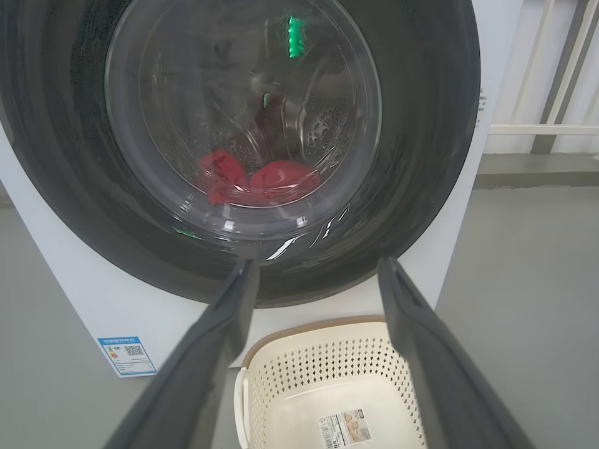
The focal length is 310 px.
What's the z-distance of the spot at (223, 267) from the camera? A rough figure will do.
42 cm
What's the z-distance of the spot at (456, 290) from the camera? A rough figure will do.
77 cm
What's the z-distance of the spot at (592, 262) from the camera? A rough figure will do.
83 cm
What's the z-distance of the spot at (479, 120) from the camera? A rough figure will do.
36 cm
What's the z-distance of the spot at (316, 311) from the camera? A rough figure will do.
52 cm
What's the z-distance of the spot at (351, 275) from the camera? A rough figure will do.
42 cm
